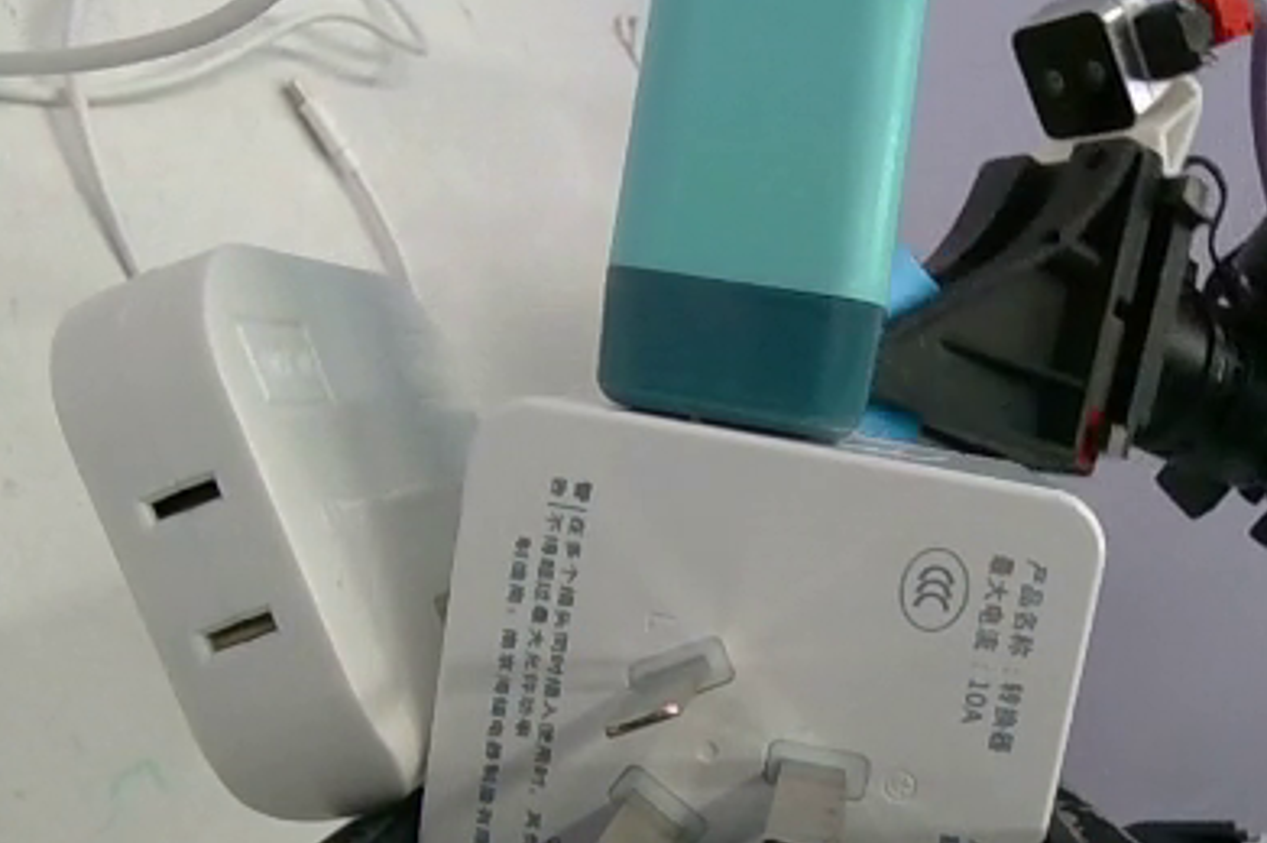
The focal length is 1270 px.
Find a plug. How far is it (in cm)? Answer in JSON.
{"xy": [264, 423], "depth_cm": 11.3}
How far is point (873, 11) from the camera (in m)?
0.116
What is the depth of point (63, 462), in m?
0.258
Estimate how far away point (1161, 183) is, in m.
0.384
